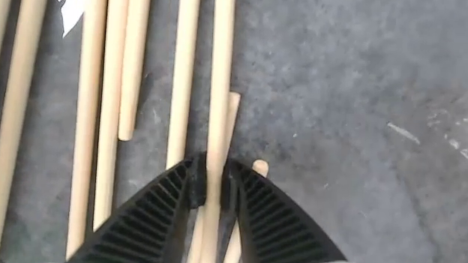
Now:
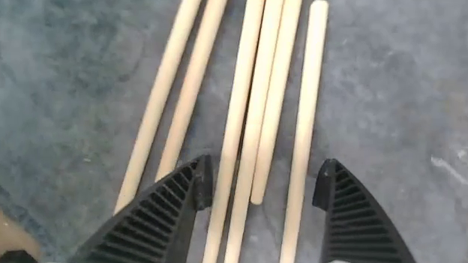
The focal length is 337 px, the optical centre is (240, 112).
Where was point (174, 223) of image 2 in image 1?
on the gripper
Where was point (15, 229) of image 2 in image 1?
out of view
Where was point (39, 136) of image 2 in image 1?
out of view
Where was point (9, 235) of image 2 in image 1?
out of view
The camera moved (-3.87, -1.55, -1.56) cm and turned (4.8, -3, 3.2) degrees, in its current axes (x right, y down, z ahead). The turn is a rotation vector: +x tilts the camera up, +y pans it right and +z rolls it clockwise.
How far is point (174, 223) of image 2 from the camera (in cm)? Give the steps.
Match in image 1: it moves with the camera, so can't triangulate
Estimated depth ≈ 9.8 cm
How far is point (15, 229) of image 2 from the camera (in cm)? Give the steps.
Match in image 1: out of view, so can't triangulate
Estimated depth ≈ 13.5 cm
